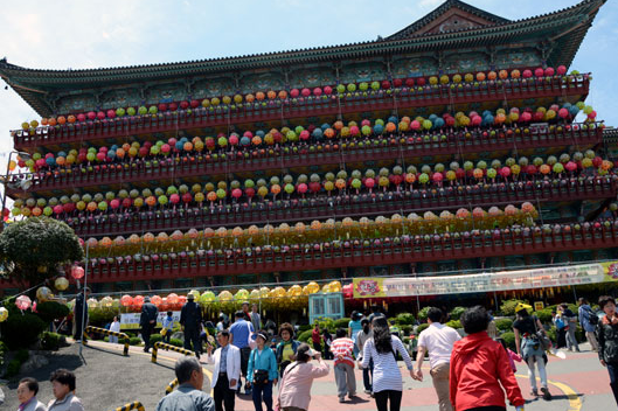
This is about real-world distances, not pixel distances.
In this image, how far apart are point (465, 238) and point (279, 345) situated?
21016 mm

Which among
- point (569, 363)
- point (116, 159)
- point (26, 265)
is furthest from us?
point (116, 159)

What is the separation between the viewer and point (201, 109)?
35797 mm

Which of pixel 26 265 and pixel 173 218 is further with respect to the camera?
pixel 173 218

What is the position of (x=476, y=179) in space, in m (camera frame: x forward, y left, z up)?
(32.32, -11.70, 1.84)

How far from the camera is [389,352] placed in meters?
6.65

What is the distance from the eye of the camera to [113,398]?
34.7 feet

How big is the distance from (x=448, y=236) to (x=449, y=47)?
16102 millimetres

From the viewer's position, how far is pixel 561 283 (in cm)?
2049

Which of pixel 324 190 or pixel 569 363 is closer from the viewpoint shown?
pixel 569 363

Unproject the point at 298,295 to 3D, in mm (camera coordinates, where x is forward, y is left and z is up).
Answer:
(21622, 485, -4207)

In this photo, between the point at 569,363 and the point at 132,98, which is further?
the point at 132,98

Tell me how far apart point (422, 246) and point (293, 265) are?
26.1ft

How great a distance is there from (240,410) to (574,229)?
25077 millimetres

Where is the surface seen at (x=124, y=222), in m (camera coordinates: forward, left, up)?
(33.35, 13.05, -1.20)

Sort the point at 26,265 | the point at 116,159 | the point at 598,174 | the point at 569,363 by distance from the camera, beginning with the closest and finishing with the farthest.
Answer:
the point at 569,363 → the point at 26,265 → the point at 598,174 → the point at 116,159

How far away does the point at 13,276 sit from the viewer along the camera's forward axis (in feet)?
52.0

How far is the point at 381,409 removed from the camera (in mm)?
6356

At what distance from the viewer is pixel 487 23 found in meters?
36.5

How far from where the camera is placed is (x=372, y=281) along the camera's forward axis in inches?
825

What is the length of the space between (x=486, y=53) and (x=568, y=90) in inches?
260

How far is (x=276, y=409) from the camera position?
20.9ft

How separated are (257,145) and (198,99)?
679cm
